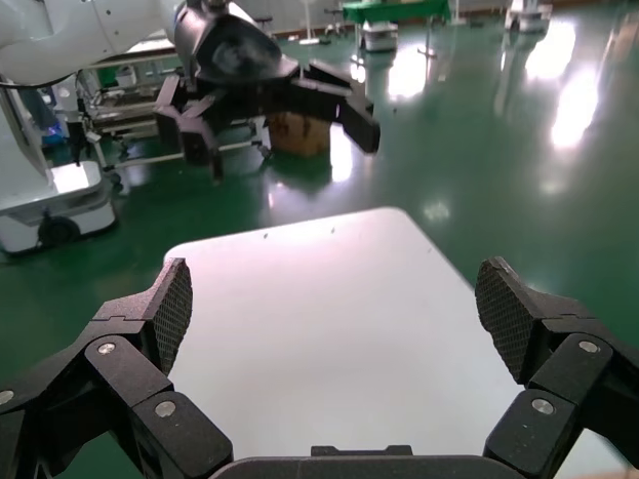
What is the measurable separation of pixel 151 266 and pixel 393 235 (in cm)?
147.4

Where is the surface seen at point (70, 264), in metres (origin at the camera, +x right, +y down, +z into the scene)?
(-1.181, 0.117, 2.065)

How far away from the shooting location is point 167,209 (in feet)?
7.918

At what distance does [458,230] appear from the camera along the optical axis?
200.5cm

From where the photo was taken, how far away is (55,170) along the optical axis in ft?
7.687

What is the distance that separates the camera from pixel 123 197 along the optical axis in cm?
257.7

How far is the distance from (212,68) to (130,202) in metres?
2.430

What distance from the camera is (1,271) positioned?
204.4cm

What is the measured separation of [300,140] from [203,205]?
70.8cm

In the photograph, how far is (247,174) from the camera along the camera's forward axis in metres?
2.691

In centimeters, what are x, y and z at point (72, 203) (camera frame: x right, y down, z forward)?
(-123.0, -17.9, 217.2)

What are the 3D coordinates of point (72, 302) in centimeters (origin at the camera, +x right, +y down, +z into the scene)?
(-104.4, 26.4, 183.7)

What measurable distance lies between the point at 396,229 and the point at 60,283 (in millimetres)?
1699

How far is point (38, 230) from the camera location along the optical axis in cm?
214.2

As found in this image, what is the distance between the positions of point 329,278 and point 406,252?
151 millimetres

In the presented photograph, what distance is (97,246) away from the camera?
2171 millimetres

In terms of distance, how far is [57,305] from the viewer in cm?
182.6
